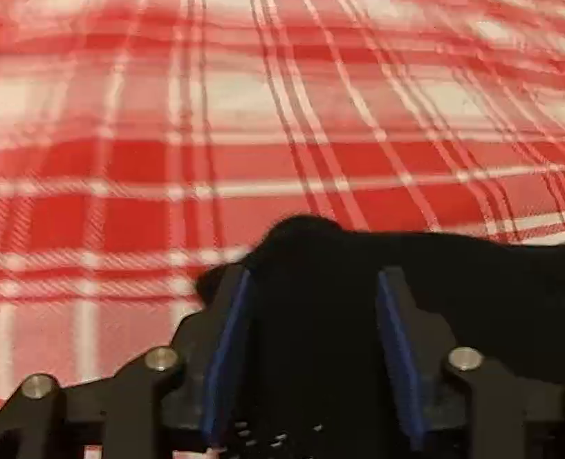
Prompt: From the spot at [59, 238], how far is the spot at [324, 260]? Measure in metres. Tell me briefly.
Response: That's roughly 0.121 metres.

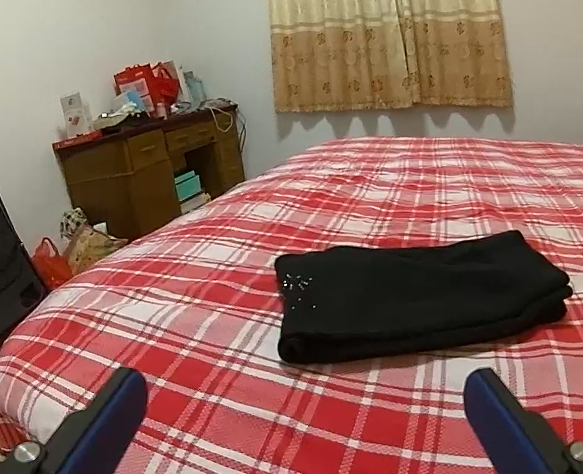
Prompt: From the pants @ [414, 297], how far is the counter @ [146, 173]? Measure in metres. Tell me briefly.
Response: That's roughly 1.777 metres.

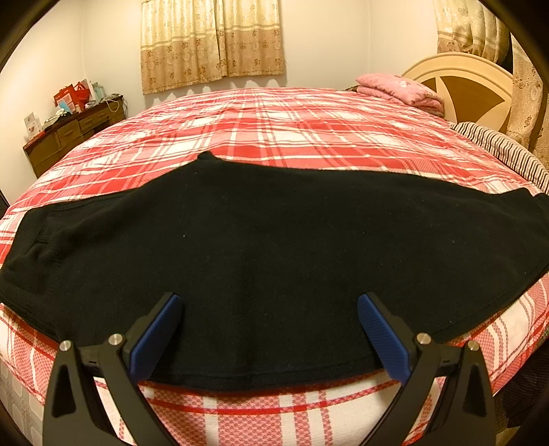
Prompt: From the red plaid bed @ [274, 130], how far is the pink folded blanket @ [401, 91]? Measure in metres. Tell me briefly.
Response: That's roughly 1.129 metres.

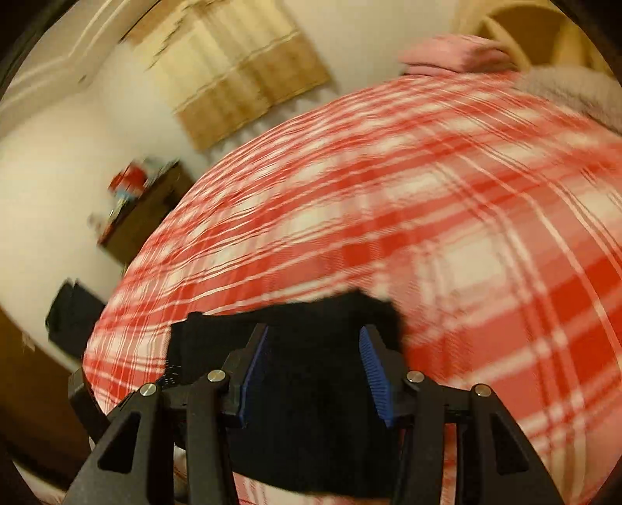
Prompt: From the spot at [247, 242], how far is the spot at [438, 223]? Measure in metres. Tell me briefly.
Response: That's roughly 0.297 metres.

